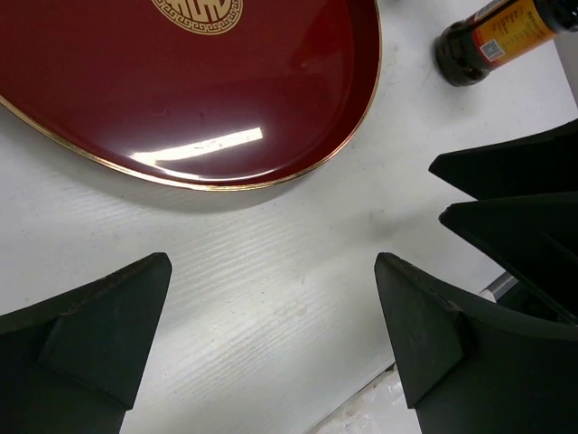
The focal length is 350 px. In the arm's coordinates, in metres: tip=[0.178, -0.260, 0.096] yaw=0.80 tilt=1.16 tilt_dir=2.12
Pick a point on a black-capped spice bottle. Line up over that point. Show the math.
Black-capped spice bottle: at (479, 44)
Where the gripper would land: (209, 273)
Offset right in the image: about 0.234 m
Offset up in the image: about 0.217 m
Image right, in the arm's axes = (cos(yaw), sin(yaw)) = (cos(0.80), sin(0.80)) = (0.697, 0.717)
Image up, in the arm's axes = (-sin(yaw), cos(yaw)) = (-0.717, 0.697)
Move = offset right * image right + offset up * image up = 0.234 * (0.697, 0.717) + 0.217 * (-0.717, 0.697) = (0.008, 0.319) m
New position = tip + move = (0.178, -0.260) + (0.008, 0.319) = (0.186, 0.059) m
Length of the move = sqrt(0.008^2 + 0.319^2) = 0.319 m
Lined up before the move (within 0.02 m)? 0.319 >= 0.02, so no
